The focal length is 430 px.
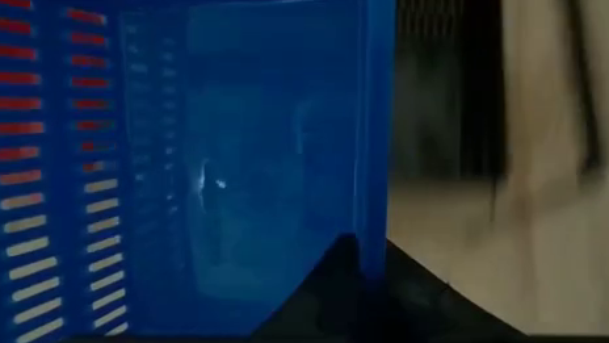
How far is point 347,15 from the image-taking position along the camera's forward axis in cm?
15.9

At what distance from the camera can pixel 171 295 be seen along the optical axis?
7.24 inches

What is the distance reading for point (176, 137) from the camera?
17.7 centimetres

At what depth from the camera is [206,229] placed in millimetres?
179

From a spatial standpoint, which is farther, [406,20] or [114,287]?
[406,20]

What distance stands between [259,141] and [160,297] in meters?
0.081

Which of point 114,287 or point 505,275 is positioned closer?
point 114,287

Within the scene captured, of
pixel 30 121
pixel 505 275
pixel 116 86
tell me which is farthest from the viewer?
pixel 505 275

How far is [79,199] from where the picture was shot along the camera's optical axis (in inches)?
6.31

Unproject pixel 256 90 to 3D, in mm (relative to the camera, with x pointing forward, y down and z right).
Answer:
(168, -32, -18)

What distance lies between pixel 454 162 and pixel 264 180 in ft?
0.562

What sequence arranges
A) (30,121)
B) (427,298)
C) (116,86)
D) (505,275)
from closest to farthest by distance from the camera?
1. (427,298)
2. (30,121)
3. (116,86)
4. (505,275)

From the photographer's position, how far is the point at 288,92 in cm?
16.5

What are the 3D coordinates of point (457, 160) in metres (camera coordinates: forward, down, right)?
(0.292, -0.007, 0.107)

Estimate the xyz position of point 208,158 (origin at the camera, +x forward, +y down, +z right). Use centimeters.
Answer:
(17.6, -0.5, -3.9)

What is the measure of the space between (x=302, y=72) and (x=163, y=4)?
6.1 centimetres

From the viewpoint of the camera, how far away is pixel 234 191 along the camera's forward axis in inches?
6.88

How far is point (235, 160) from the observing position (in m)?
0.173

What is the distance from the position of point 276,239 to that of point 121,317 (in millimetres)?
73

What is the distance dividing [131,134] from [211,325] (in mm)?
87

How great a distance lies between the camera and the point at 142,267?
184 mm

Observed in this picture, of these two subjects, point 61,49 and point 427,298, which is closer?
point 427,298

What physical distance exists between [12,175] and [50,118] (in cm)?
2.3
